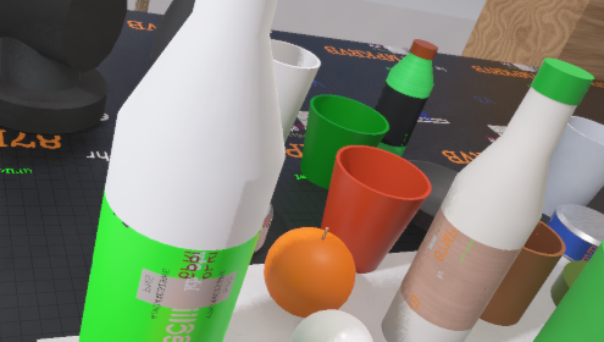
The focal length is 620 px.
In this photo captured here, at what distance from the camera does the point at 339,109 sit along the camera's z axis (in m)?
0.685

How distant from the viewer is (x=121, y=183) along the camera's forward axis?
0.834 feet

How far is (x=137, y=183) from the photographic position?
0.812 ft

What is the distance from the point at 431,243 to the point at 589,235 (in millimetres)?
309

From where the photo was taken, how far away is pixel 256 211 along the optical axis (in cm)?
26.7

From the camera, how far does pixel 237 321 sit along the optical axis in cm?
44.4

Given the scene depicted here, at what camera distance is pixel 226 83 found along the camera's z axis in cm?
23.7

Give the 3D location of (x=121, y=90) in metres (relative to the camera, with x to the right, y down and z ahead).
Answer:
(-0.211, -0.093, 0.706)

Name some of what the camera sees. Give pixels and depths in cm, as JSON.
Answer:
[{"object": "cup", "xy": [334, 136], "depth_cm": 61.7}, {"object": "bottle", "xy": [406, 95], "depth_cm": 73.5}]

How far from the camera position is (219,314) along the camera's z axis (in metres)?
0.292

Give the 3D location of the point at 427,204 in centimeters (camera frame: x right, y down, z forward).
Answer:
(13.6, 3.7, 68.6)

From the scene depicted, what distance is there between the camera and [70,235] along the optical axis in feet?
1.531
